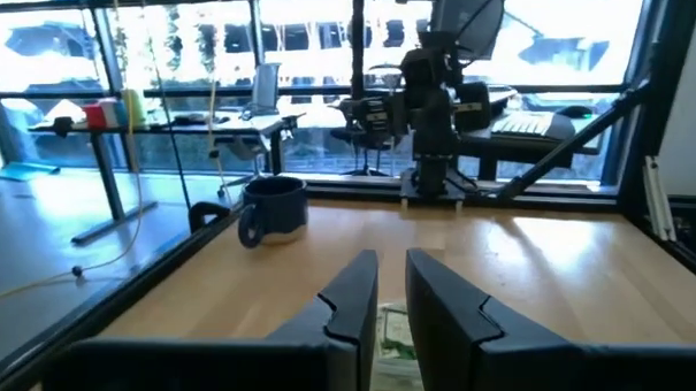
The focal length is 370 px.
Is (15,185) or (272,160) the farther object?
(15,185)

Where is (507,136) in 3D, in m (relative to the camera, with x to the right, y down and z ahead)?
(0.449, -0.166, 1.041)

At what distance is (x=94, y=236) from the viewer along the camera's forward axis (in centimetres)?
274.0

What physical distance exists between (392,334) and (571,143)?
557 millimetres

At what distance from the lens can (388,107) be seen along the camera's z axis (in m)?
0.568

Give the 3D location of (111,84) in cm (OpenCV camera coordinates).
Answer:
(-224.7, -105.2, 353.2)

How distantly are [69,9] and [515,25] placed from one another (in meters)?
3.806

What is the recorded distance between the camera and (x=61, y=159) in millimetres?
3936

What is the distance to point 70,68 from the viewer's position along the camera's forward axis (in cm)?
354.4

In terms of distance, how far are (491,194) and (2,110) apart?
16.310ft

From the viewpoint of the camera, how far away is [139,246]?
260.4 centimetres

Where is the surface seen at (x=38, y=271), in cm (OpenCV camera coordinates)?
(-191.1, 47.3, 227.6)

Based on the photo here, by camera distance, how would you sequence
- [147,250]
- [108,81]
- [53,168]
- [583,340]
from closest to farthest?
[583,340]
[147,250]
[108,81]
[53,168]

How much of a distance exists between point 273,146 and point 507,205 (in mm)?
2112

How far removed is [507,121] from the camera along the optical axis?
1.177 m

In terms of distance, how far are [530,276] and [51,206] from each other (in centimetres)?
399.5

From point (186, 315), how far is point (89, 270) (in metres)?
2.365

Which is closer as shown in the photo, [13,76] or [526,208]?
[526,208]

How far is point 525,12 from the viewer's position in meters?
2.616

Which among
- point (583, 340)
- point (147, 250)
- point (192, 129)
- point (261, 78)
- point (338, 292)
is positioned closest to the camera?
point (338, 292)

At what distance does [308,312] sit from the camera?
67 mm

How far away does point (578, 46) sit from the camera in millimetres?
2621

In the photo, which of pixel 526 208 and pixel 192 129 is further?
pixel 192 129
